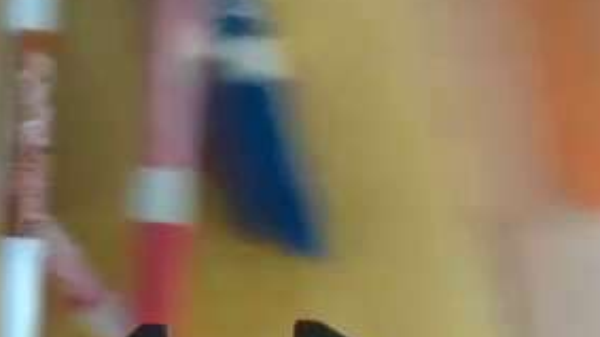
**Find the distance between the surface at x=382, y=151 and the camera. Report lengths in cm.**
About 19.5 centimetres from the camera.

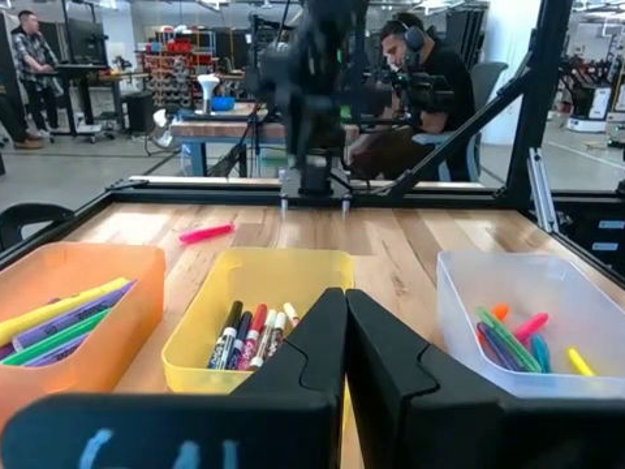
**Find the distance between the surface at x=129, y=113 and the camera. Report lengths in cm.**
About 427.9 centimetres from the camera.

